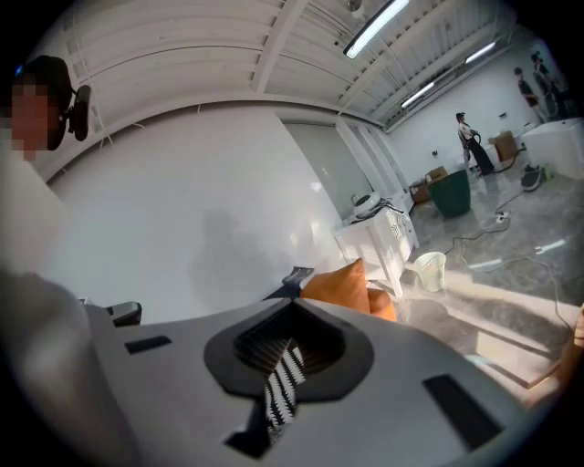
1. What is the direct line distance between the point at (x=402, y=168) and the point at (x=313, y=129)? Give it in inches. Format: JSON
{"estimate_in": 131.1}
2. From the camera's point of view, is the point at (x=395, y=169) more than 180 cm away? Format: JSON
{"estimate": true}
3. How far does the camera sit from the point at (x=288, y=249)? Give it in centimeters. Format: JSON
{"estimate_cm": 112.5}
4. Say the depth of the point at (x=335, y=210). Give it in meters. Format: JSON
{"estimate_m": 1.472}
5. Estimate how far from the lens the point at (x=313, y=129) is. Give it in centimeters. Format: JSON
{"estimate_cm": 202.7}
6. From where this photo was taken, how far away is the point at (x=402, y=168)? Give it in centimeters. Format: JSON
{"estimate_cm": 335.7}
